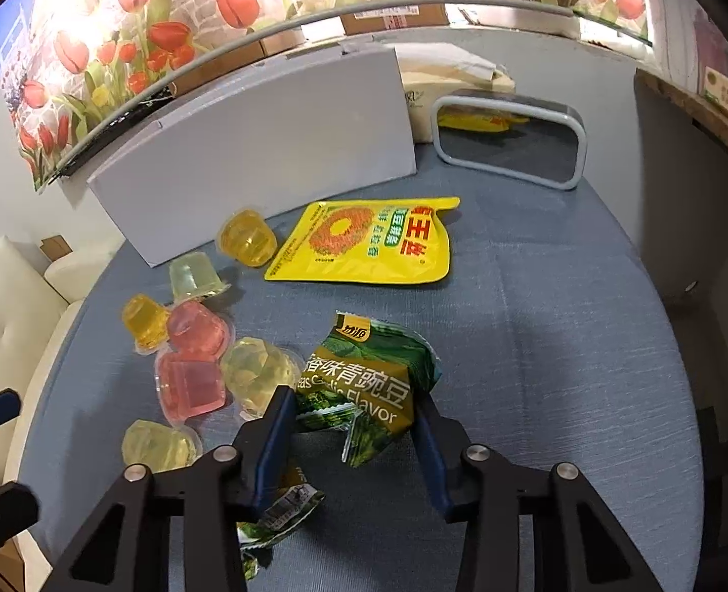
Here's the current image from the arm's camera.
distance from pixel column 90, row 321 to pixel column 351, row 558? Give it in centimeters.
~34.3 cm

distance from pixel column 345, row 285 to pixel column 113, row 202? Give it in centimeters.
~22.9 cm

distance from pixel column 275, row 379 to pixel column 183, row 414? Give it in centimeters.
~6.4 cm

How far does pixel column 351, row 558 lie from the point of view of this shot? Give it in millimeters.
~95 mm

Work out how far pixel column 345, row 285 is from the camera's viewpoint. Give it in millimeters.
~194 mm

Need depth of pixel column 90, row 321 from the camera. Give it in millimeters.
~244 mm

